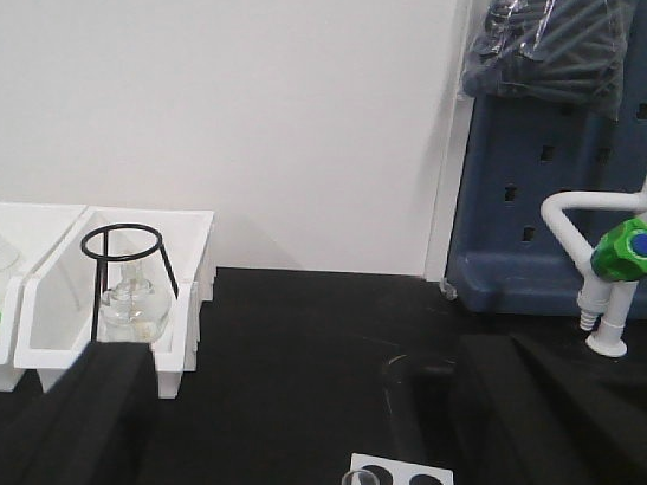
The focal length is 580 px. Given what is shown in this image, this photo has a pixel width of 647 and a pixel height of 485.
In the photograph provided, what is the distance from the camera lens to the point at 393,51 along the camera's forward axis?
2.286 ft

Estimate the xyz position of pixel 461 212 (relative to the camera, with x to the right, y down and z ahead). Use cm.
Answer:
(17.9, -3.9, 76.2)

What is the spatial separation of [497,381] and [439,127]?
669 mm

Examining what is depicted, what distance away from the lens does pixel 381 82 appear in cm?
71.2

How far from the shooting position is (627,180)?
29.15 inches

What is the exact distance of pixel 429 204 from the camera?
2.575 feet

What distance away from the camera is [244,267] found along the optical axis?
818mm

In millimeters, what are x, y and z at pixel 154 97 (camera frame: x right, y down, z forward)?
(-209, -179, 713)

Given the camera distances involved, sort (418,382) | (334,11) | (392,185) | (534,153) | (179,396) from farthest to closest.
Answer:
(392,185) → (534,153) → (334,11) → (418,382) → (179,396)

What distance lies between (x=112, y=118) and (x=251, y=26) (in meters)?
0.209

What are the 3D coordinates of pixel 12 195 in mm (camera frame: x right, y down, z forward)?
(-411, -62, 766)

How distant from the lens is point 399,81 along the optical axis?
2.337 feet

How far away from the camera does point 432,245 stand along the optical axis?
803 mm

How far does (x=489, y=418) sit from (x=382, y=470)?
0.332 meters

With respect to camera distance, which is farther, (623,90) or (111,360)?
(623,90)

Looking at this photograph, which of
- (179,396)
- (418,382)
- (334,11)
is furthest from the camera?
(334,11)

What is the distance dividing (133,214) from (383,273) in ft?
1.142

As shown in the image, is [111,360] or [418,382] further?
[418,382]

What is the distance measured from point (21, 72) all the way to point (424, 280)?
579 millimetres

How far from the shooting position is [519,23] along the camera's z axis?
601 millimetres

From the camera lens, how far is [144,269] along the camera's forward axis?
24.15 inches

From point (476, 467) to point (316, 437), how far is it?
46.9cm
